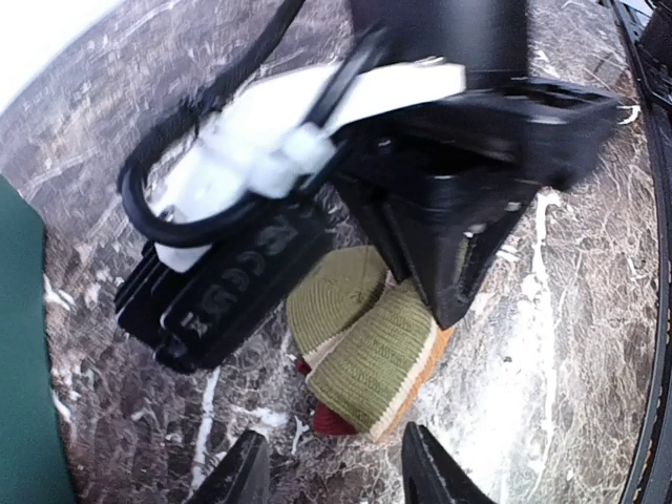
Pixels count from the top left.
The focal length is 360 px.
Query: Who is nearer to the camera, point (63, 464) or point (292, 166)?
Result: point (292, 166)
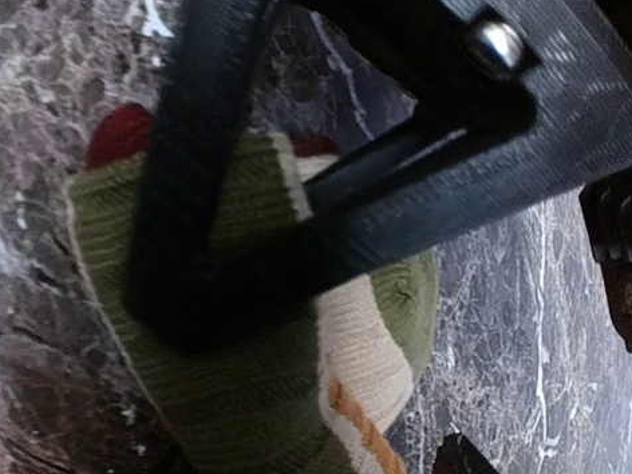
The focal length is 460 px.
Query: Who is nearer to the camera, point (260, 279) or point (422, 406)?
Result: point (260, 279)
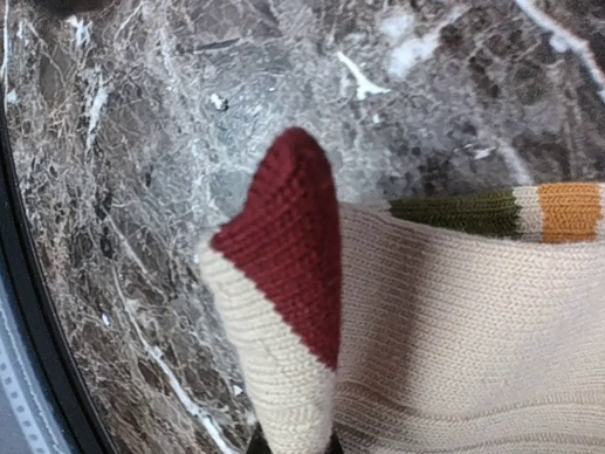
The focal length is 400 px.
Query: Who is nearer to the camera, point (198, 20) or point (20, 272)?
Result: point (198, 20)
